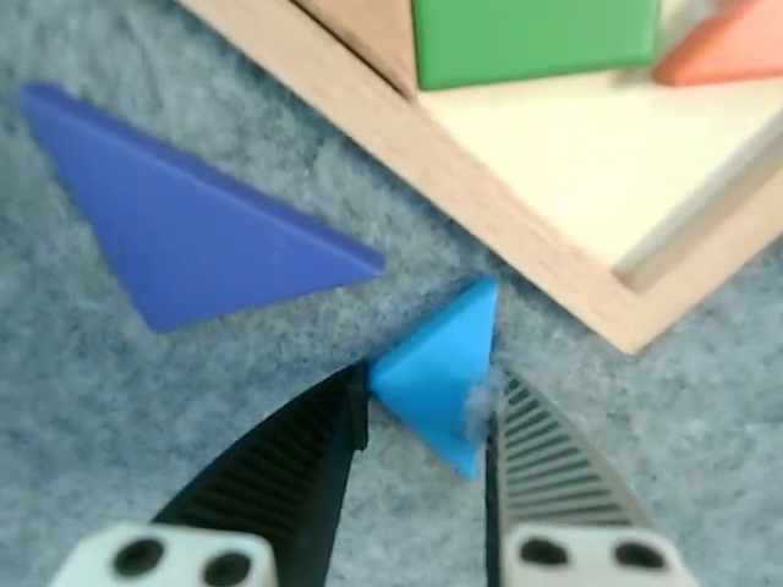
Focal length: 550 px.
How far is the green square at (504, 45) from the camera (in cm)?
7.9
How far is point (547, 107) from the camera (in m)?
0.093
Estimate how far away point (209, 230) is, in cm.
9.8
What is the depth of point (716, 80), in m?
0.081
